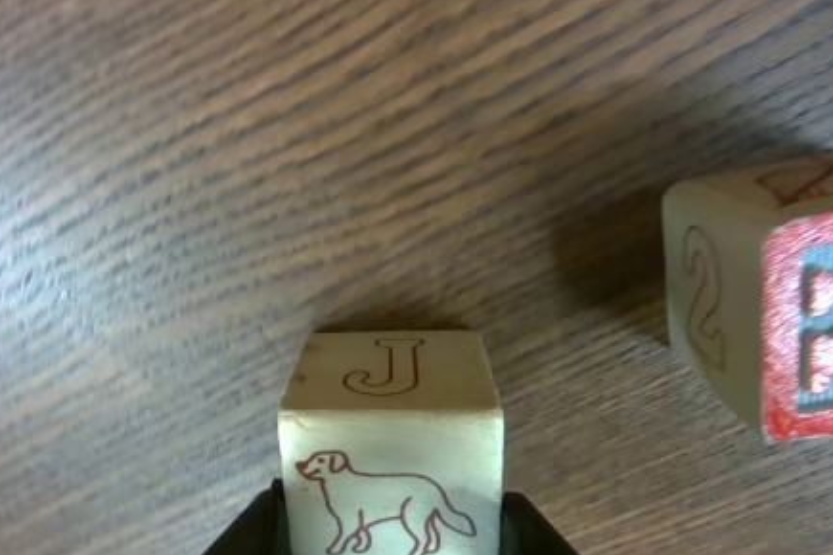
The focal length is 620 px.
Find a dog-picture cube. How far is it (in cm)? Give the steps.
Location: (389, 421)
Edge pixels: (282, 458), (502, 458)
Size in pixels = 502 − 282 = 220 px
Actual size ≈ 3.1 cm
Distance = focal length × actual size ÷ size in pixels = 620 × 3.1 ÷ 220 = 8.7 cm
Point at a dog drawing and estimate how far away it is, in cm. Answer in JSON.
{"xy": [414, 496], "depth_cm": 8.8}
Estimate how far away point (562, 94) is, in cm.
9.5
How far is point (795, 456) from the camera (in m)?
0.116
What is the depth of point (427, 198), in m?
0.101
